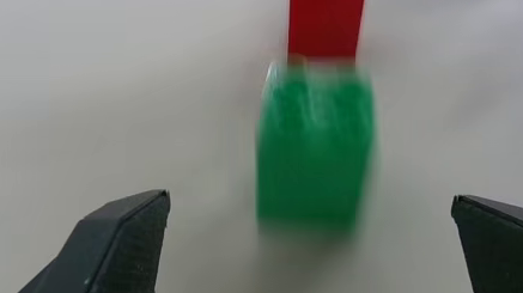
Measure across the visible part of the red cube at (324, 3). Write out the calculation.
Actual span: about 3.3 cm
Endpoints: (288, 3), (363, 5)
Span in the image = sqrt((363 - 288)^2 + (5 - 3)^2) = 75 px
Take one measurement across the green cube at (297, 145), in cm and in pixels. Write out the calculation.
Actual span: about 3.3 cm
Endpoints: (258, 144), (372, 149)
Span in the image = sqrt((372 - 258)^2 + (149 - 144)^2) = 114 px
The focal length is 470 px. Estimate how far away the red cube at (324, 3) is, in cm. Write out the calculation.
Depth = focal length * actual span / span in the image = 470 * 3.3 / 75 = 20.7 cm
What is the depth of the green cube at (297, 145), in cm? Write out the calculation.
Depth = focal length * actual span / span in the image = 470 * 3.3 / 114 = 13.6 cm
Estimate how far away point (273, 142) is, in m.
0.140
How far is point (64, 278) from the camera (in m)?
0.064
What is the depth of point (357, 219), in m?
0.158
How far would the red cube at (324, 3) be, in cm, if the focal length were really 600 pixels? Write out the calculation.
Depth = focal length * actual span / span in the image = 600 * 3.3 / 75 = 26.4 cm
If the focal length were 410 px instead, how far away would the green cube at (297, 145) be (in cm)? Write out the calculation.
Depth = focal length * actual span / span in the image = 410 * 3.3 / 114 = 11.9 cm
